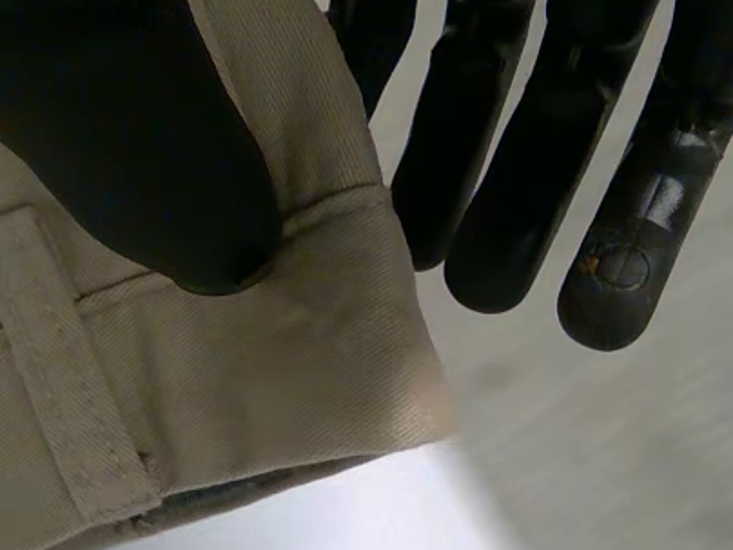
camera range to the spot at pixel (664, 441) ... 52.9 centimeters
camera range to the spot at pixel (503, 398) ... 58.9 centimeters
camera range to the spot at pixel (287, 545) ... 37.9 centimeters
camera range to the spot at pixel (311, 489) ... 42.4 centimeters
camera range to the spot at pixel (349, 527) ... 42.9 centimeters
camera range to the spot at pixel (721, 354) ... 51.2 centimeters
